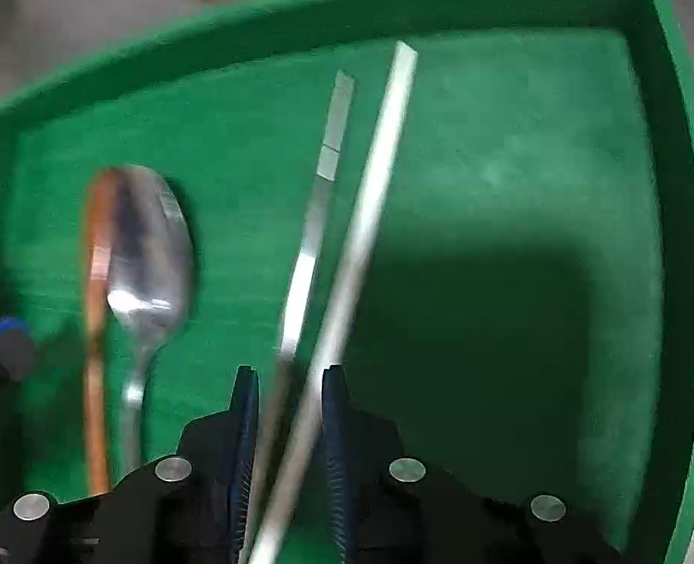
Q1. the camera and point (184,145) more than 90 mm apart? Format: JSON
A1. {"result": true}

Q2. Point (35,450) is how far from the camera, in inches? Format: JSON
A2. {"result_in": 7.7}

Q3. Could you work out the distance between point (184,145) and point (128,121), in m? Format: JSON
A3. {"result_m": 0.041}

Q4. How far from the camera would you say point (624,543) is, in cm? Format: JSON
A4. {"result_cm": 11.4}

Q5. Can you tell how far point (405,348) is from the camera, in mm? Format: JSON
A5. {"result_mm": 144}

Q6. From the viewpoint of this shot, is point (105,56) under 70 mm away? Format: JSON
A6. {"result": false}

